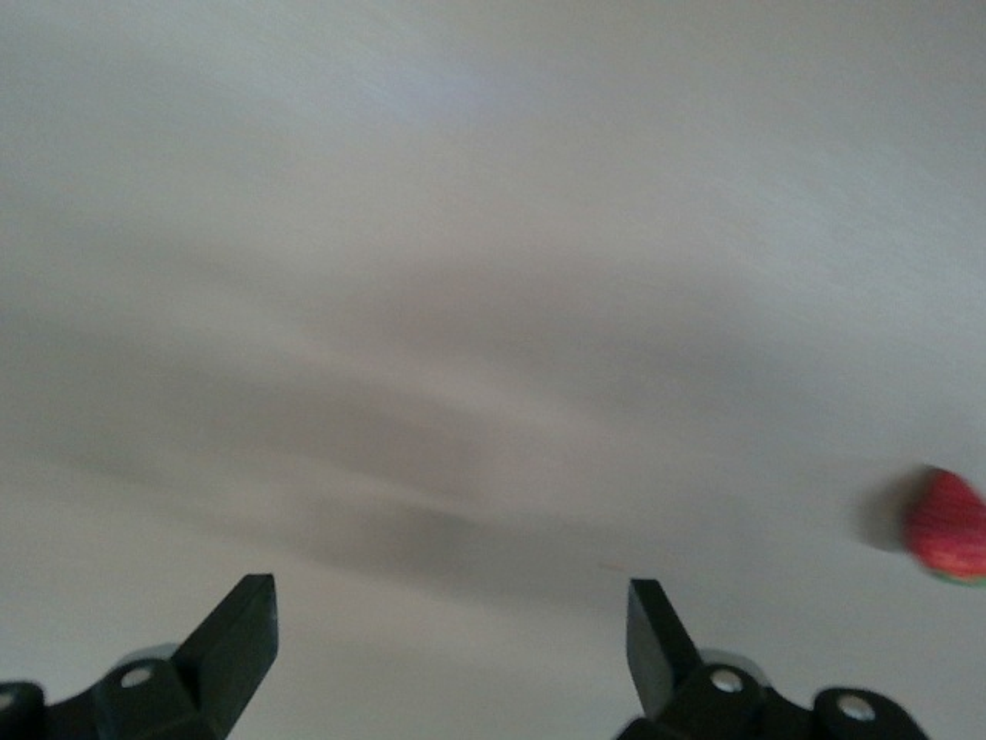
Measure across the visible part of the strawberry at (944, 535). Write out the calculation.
True size ≈ 3.8 cm
Endpoints: (944, 470), (944, 577)
Size in pixels = 577 - 470 = 107 px
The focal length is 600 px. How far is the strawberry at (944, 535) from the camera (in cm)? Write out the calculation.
Depth = focal length × true size / size in pixels = 600 × 3.8 / 107 = 21.3 cm
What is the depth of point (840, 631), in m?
0.24
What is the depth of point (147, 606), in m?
0.23
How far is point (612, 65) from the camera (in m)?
0.17
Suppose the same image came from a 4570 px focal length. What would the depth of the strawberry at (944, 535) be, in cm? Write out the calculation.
Depth = focal length × true size / size in pixels = 4570 × 3.8 / 107 = 162.3 cm
